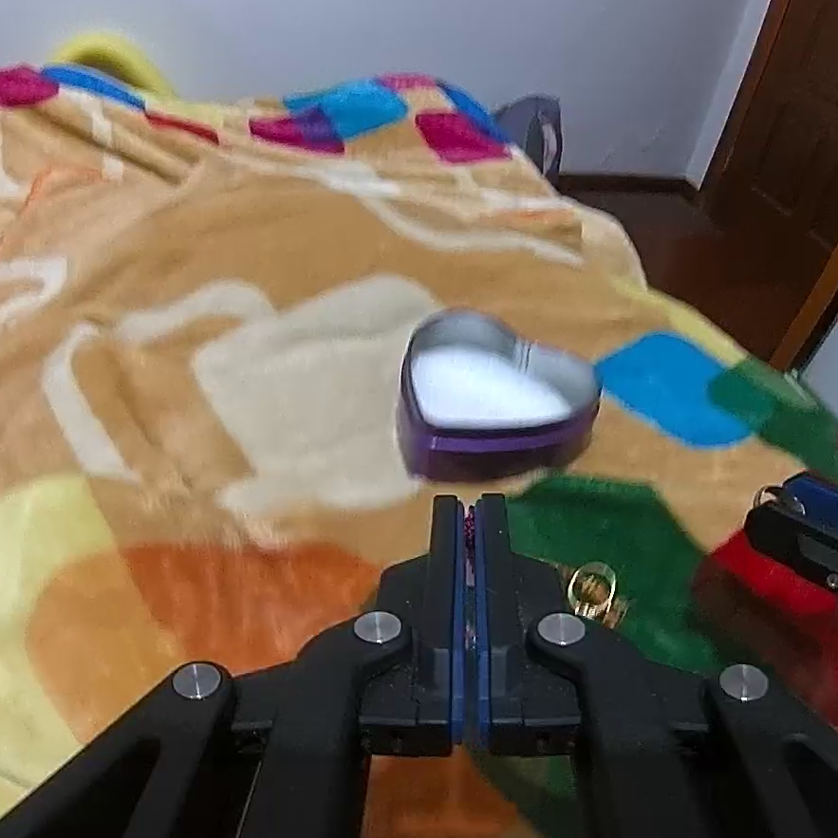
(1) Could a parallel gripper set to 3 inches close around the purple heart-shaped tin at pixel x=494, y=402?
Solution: nope
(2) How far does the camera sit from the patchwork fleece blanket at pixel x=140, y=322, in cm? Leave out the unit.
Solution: 29.6
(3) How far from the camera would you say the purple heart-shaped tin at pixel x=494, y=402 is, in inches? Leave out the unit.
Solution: 11.4
